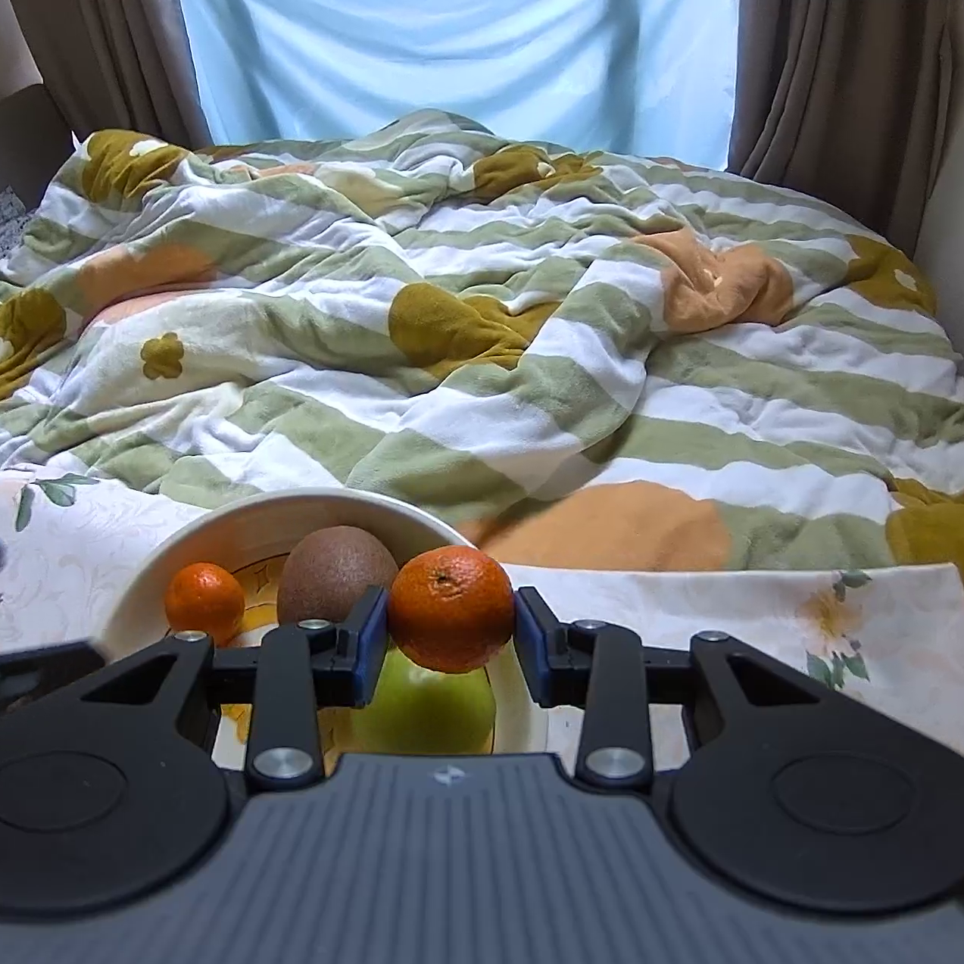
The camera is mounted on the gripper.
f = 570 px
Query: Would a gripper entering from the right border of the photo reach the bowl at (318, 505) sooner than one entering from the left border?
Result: no
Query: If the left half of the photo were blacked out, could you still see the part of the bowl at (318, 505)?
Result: no
